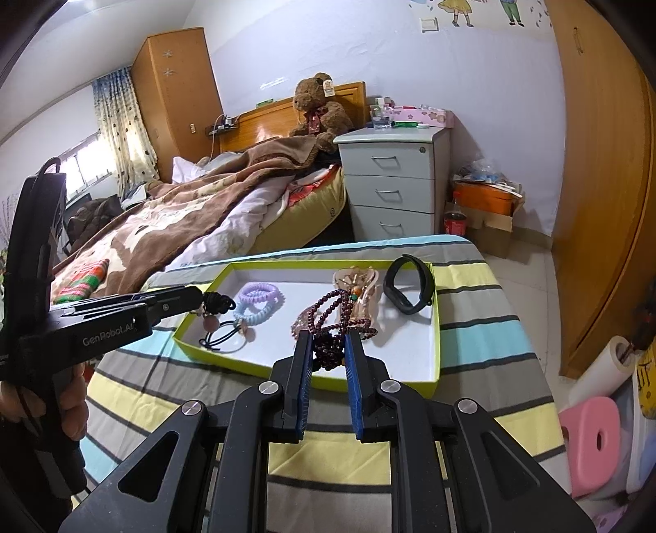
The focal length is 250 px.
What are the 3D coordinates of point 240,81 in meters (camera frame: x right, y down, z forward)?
(-0.702, -1.584, 1.525)

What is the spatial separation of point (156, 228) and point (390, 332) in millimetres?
1005

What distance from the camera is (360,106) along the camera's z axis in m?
1.106

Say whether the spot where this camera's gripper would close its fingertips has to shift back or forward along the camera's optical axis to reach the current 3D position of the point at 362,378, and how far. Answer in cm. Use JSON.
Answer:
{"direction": "back", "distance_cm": 4.6}

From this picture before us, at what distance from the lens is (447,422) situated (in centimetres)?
6.3

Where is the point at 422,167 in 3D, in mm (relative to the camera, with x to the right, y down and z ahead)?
(345, -386, 802)

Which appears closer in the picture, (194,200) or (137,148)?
(194,200)

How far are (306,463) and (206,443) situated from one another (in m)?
0.136

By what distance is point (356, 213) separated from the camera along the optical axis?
110.3 cm

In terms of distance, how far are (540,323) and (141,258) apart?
1406 millimetres

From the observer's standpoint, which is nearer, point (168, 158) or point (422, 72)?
point (422, 72)

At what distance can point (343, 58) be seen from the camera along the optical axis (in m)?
1.050

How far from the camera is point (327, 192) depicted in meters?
1.006

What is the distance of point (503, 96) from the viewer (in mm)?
730

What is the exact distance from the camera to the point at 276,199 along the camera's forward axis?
90.3 centimetres

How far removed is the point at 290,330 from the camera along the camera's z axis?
0.898 feet

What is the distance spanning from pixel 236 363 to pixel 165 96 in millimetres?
2310

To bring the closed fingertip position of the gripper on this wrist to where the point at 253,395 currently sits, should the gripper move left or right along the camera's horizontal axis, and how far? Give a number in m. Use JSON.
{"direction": "left", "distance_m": 0.024}

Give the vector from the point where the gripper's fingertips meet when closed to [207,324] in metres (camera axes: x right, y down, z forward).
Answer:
(-0.095, 0.003, 0.053)

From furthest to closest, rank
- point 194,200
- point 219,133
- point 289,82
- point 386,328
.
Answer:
point 219,133 > point 289,82 > point 194,200 > point 386,328

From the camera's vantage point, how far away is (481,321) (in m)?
0.227

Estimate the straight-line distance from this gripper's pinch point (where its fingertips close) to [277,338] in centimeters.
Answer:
15.0

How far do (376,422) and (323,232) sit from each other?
114.4cm

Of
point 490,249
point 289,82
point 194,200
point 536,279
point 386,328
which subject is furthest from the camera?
point 289,82

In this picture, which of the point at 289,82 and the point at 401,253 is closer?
the point at 401,253

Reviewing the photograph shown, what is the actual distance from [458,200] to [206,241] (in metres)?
0.996

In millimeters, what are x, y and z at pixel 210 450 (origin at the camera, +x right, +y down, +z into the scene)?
(-37, 56, 60)
